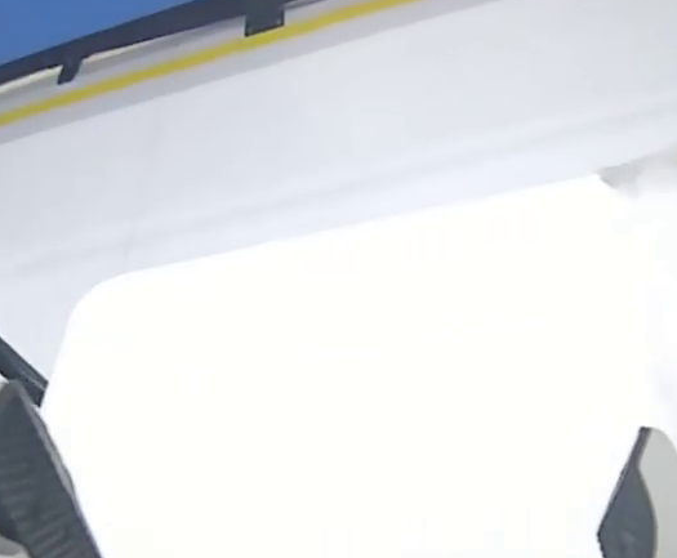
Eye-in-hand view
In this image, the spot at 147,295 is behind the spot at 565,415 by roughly 121 millimeters.
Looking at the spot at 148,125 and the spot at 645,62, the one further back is the spot at 148,125.
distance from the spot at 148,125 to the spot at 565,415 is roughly 1940 millimeters
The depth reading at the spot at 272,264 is 376 millimeters.
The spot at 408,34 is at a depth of 1984 millimeters.
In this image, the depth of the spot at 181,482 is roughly 286 millimeters.
